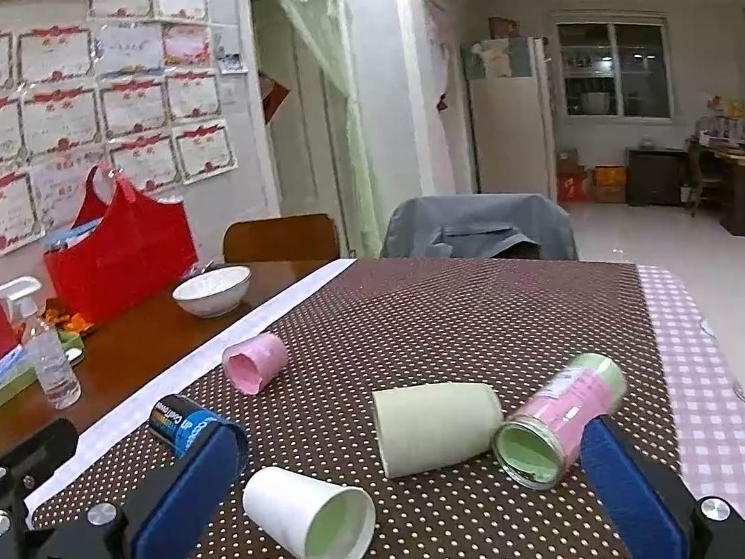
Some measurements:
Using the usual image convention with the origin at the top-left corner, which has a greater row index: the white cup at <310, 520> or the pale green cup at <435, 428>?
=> the white cup
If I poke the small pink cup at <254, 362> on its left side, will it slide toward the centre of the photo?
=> yes
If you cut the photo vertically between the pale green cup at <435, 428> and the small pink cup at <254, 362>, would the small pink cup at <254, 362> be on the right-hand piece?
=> no
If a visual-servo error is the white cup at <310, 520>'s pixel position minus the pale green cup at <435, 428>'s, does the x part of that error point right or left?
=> left
